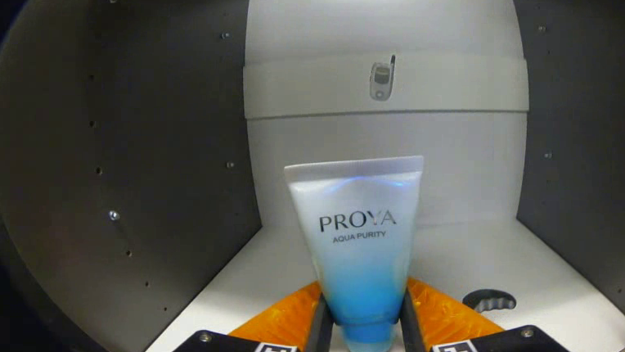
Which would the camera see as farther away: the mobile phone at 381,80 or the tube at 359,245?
The more distant is the mobile phone.
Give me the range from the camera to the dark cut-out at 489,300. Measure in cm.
That's 15.9 cm.
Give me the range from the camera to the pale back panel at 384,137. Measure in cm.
I'd say 27.9 cm.
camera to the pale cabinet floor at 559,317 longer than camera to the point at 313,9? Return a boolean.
False
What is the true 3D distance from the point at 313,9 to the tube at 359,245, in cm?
Roughly 30.7 cm in a straight line.
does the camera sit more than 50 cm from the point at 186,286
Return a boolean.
False
